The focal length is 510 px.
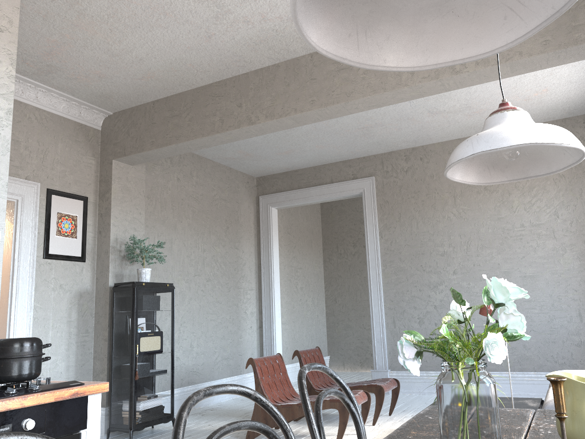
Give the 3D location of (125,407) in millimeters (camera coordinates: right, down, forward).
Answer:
(-1748, 1736, 4680)

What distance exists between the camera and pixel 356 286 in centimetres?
965

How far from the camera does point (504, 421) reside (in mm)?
1512

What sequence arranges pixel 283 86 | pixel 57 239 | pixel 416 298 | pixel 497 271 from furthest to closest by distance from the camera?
pixel 416 298, pixel 497 271, pixel 57 239, pixel 283 86

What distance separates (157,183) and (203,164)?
3.17ft

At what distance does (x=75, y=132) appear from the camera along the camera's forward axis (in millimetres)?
5205

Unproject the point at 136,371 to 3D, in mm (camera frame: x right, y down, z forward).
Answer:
(-1650, 1415, 4702)

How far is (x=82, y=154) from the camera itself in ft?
17.2

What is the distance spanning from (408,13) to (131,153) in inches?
193

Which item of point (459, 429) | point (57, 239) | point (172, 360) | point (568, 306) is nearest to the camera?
point (459, 429)

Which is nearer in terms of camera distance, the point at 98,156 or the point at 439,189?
the point at 98,156

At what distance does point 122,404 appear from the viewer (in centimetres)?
470

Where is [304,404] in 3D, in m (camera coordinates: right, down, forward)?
(-0.03, 0.52, 1.42)

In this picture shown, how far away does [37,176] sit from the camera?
4.77 meters

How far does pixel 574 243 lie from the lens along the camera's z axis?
19.6ft

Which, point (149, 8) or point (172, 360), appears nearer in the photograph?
point (149, 8)

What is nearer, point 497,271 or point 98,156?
point 98,156

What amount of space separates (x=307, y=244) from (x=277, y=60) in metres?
5.38

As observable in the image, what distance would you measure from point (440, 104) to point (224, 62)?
2.49m

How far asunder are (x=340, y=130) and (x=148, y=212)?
8.25 ft

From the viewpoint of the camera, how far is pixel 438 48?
0.82 m

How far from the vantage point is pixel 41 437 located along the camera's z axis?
31.6 inches

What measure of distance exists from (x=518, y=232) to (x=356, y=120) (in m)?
2.45
